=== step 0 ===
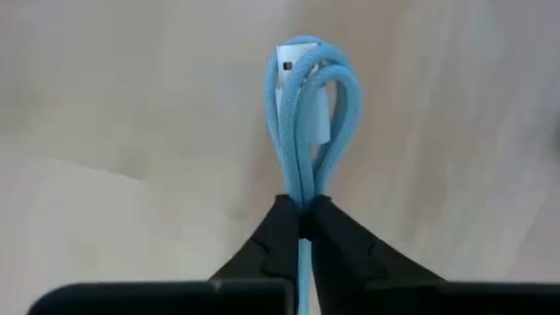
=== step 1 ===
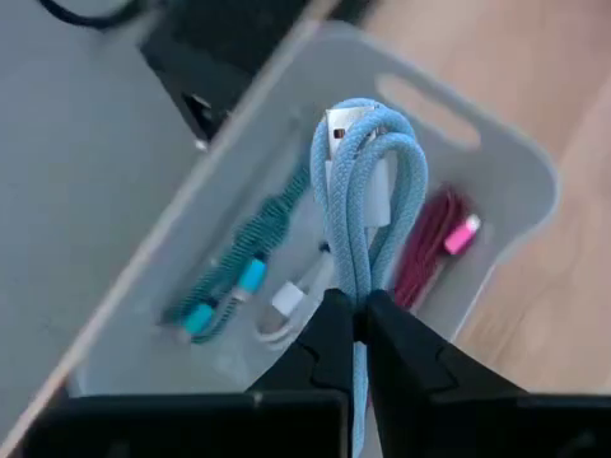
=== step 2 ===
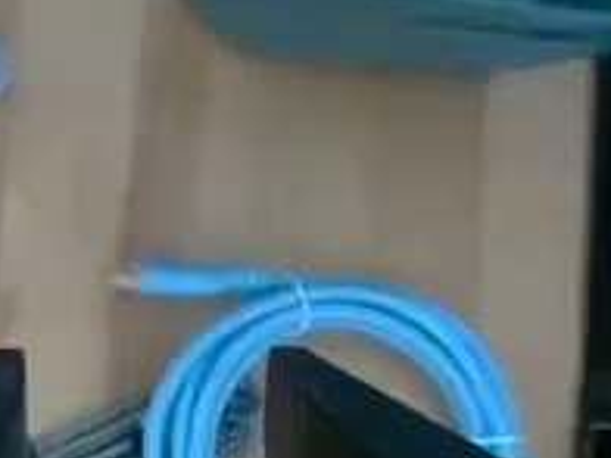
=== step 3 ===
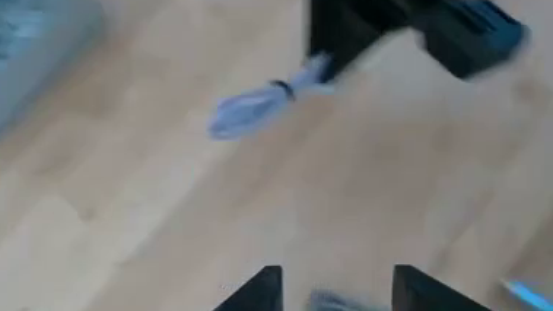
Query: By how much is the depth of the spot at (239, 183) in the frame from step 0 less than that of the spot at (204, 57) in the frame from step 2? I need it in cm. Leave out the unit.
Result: 22.2
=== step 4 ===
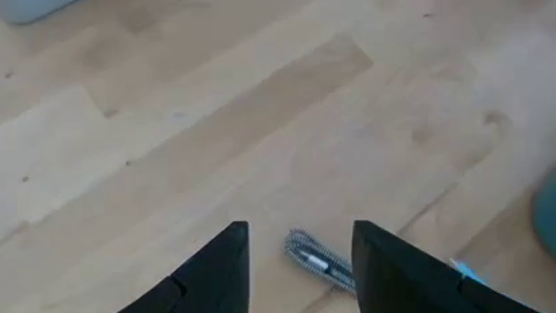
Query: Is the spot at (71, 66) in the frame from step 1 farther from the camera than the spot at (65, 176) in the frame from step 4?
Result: no
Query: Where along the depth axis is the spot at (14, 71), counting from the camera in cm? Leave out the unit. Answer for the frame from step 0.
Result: 13.9
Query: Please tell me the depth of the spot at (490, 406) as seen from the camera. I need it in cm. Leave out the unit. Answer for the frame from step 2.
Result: 38.7
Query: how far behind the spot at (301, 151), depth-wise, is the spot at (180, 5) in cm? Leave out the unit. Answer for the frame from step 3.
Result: 6.1
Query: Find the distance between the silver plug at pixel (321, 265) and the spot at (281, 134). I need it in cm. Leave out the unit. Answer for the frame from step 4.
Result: 12.6
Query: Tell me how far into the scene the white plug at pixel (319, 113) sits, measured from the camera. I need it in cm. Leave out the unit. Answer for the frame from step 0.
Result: 10.0
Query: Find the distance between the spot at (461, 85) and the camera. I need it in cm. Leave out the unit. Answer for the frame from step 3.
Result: 38.9
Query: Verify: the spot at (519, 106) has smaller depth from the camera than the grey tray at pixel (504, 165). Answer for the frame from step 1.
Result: no
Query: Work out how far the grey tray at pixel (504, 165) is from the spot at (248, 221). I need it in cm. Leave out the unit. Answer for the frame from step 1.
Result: 13.5
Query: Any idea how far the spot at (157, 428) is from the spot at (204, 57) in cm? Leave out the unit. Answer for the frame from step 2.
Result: 13.8
